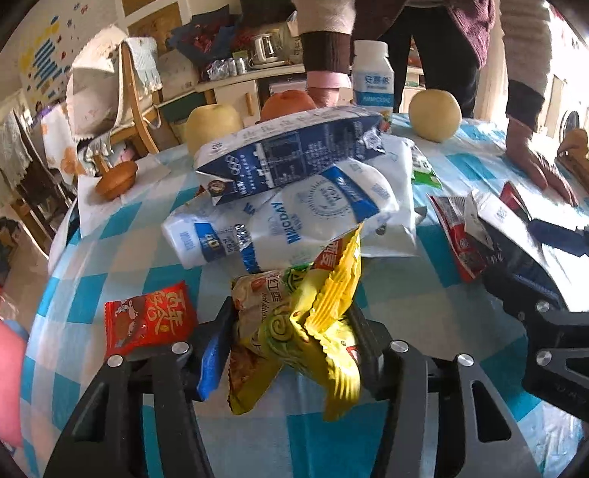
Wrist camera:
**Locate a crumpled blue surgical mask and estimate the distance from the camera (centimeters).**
I don't see any crumpled blue surgical mask in this image.

**Locate the crumpled yellow snack wrapper with one point.**
x=311, y=325

**Give me the depth of the spot at x=142, y=153. Tell me briefly.**
Around 145.0 cm.

**Depth estimate for the red wrapper at pixel x=147, y=317, please. Tell me briefly.**
It's roughly 11.8 cm from the lens.

**What distance separates the spot at x=284, y=420 from the camera? Tell me briefly.**
The spot at x=284, y=420 sits about 9.3 cm away.

